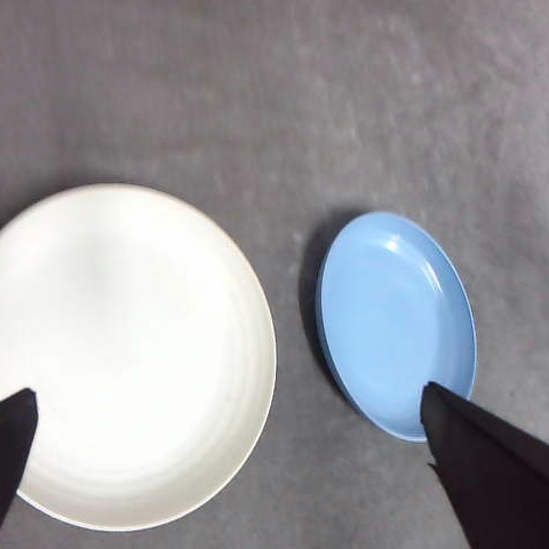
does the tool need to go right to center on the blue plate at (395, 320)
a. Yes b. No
a. Yes

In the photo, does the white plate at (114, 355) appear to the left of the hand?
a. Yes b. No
a. Yes

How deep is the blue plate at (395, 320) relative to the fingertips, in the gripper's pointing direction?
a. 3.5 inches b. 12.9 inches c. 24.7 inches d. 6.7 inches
b. 12.9 inches

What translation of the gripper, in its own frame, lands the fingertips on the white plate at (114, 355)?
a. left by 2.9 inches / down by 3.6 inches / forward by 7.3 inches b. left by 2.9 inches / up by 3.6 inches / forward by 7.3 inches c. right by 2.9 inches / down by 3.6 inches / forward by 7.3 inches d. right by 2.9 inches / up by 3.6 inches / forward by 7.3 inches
a. left by 2.9 inches / down by 3.6 inches / forward by 7.3 inches

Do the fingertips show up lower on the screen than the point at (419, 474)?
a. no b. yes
a. no

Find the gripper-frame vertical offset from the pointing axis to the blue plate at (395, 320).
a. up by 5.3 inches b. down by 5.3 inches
b. down by 5.3 inches

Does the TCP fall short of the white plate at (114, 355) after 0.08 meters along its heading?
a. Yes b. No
a. Yes

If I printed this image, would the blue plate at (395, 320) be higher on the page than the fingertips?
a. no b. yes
b. yes

